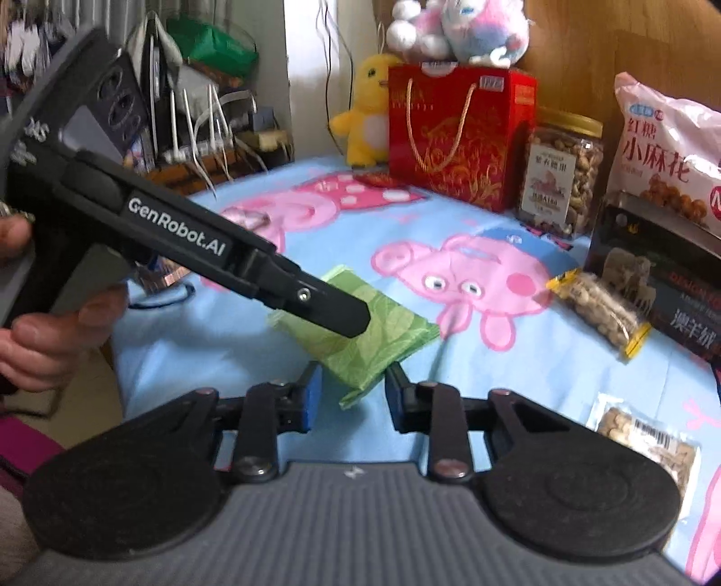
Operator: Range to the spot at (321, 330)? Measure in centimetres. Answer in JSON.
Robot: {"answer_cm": 15.0}
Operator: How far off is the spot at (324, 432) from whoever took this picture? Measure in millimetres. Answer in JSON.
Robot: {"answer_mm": 149}
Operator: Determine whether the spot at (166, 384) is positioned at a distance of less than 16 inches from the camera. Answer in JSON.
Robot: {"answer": true}
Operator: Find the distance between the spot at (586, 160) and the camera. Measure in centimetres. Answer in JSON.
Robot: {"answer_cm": 28.0}
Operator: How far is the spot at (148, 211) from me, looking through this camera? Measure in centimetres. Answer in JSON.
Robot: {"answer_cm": 9.7}
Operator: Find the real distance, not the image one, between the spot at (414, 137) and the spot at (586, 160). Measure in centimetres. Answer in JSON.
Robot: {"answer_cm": 23.6}
